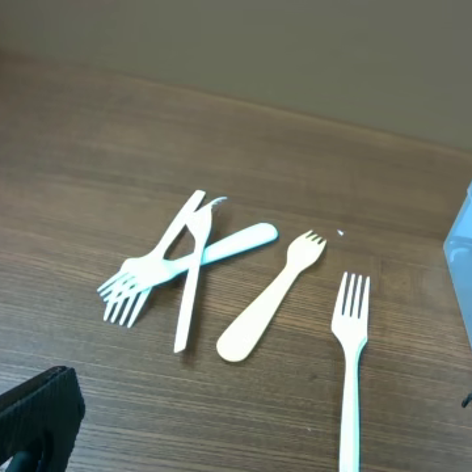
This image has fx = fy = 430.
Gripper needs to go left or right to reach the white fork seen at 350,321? right
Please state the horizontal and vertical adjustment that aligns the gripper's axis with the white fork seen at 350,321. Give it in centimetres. right: 4.9 cm and down: 12.3 cm
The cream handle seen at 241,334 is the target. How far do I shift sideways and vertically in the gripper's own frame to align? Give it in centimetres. left: 2.9 cm and down: 11.4 cm
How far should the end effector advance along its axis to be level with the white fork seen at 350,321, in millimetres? 186 mm
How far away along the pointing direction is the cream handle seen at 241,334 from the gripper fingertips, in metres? 0.159 m
